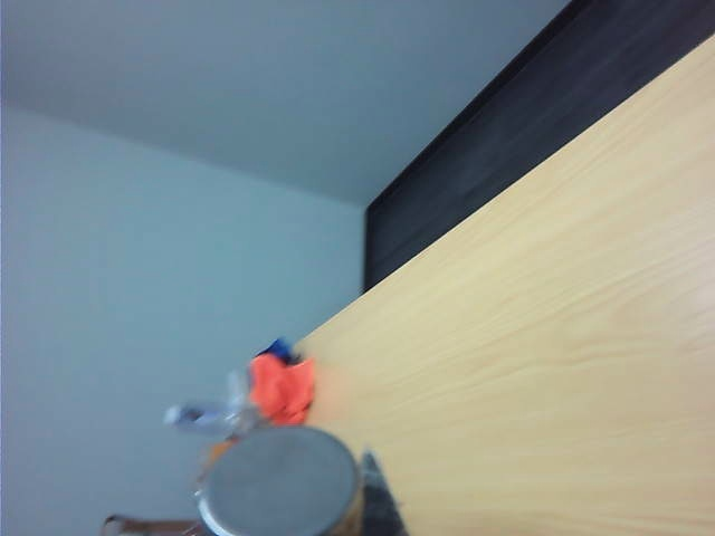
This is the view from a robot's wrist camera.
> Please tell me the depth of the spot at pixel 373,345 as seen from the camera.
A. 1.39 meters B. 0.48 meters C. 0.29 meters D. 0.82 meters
D.
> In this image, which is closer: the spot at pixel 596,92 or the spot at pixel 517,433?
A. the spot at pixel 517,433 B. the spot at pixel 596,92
A.
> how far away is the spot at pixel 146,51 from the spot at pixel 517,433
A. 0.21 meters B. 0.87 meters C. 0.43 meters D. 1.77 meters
D.
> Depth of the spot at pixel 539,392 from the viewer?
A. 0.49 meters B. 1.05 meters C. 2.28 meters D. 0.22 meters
A.
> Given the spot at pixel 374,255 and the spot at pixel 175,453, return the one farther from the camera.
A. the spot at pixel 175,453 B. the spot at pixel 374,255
B.
